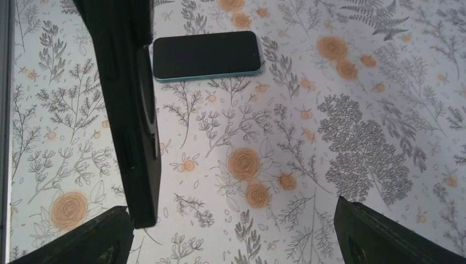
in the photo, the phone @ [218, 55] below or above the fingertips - Above
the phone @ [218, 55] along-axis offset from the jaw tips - 27.0 centimetres
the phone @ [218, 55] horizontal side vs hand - Left
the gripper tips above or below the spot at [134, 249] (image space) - Above
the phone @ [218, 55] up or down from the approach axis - Up
